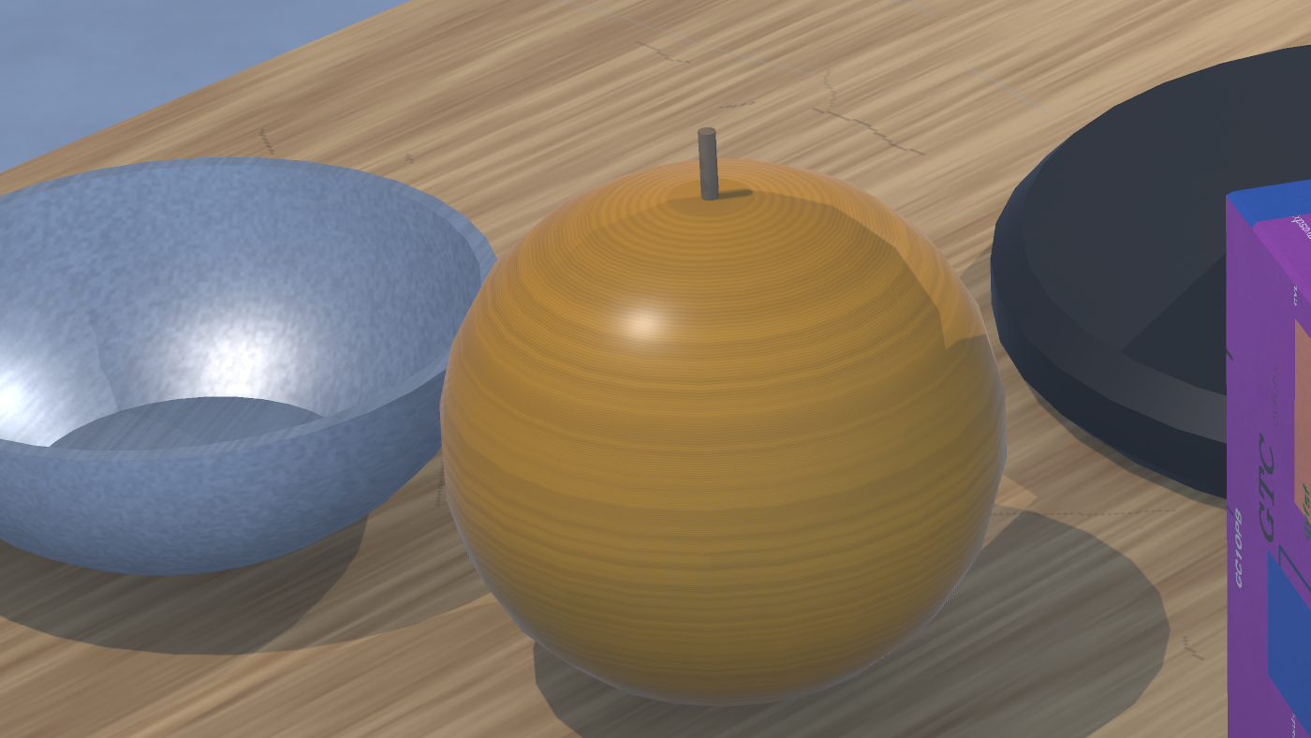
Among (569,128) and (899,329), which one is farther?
(569,128)

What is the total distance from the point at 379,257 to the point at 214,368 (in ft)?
0.107

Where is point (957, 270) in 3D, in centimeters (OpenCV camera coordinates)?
(5.0, -1.6, 89.1)

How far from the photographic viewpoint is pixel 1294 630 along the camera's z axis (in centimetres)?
71.0

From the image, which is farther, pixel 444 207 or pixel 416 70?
pixel 416 70

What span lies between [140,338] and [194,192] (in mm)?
25

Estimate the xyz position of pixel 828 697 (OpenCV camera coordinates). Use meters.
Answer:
(0.025, 0.047, 0.774)

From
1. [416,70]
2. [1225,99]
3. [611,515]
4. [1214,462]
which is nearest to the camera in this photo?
[611,515]

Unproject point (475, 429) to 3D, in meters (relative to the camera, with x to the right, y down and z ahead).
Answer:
(-0.025, 0.008, 0.748)

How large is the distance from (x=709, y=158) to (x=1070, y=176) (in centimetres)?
14.6

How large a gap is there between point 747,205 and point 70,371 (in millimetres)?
153

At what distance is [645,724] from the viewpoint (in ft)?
2.526

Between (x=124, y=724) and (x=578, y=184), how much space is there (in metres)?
0.183

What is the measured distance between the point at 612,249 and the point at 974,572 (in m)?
0.093

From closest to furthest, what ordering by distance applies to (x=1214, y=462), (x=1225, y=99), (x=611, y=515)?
(x=611, y=515)
(x=1214, y=462)
(x=1225, y=99)

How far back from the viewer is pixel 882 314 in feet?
2.425

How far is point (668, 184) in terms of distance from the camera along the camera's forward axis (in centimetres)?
75.6

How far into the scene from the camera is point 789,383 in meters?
0.729

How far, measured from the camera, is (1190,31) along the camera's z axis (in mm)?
970

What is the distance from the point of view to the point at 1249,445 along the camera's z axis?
2.351 feet

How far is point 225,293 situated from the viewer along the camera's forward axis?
86.3cm

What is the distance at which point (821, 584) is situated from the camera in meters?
0.736

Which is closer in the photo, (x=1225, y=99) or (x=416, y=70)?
(x=1225, y=99)
